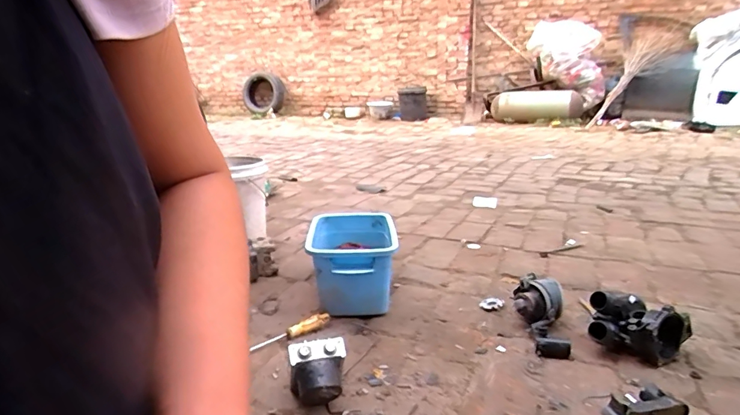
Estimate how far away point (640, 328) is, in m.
0.764
